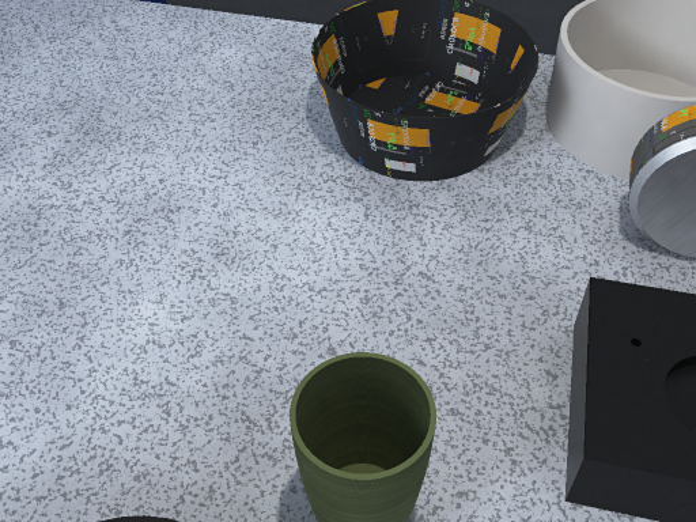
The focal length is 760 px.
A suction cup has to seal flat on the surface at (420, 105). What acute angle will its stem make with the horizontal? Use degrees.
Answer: 90
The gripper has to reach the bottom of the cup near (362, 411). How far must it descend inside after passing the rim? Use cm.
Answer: 7
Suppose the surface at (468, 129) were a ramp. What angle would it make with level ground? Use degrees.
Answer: 76
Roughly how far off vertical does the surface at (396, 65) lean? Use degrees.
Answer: 15
